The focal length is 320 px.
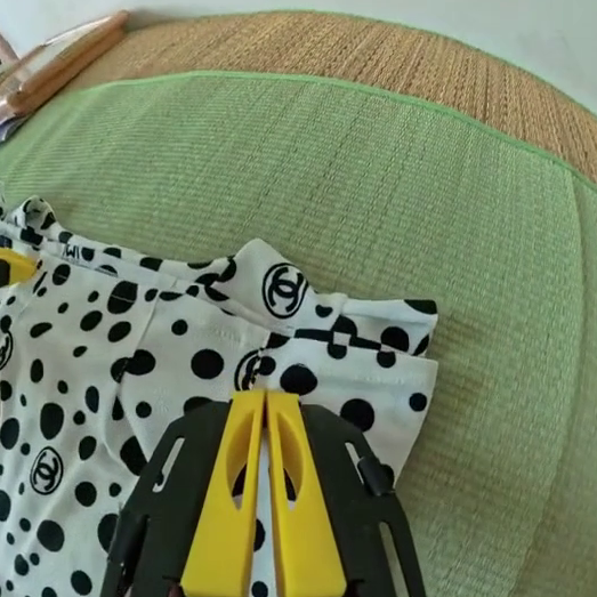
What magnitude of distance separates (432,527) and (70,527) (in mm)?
250

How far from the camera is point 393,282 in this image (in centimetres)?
23.0

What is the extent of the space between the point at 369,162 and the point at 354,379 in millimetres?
209

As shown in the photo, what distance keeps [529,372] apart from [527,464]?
63mm

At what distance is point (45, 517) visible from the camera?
0.148m

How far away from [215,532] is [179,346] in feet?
0.508

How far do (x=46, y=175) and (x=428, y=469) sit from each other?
0.531 meters

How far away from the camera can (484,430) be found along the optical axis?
177 millimetres

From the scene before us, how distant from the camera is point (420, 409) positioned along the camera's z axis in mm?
173

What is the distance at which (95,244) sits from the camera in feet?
0.858

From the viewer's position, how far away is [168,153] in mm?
321

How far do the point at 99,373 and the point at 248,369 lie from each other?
104 millimetres

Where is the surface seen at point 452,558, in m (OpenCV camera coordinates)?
(0.102, 0.147, 0.139)

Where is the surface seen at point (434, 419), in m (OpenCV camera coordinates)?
(0.088, 0.070, 0.183)

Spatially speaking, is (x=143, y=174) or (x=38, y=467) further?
(x=143, y=174)

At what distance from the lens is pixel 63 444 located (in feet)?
0.573

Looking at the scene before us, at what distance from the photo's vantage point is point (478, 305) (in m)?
0.220

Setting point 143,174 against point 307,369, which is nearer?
point 307,369

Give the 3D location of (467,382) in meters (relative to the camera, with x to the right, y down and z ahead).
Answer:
(0.113, 0.048, 0.193)

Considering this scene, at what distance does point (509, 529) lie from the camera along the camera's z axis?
0.144 metres
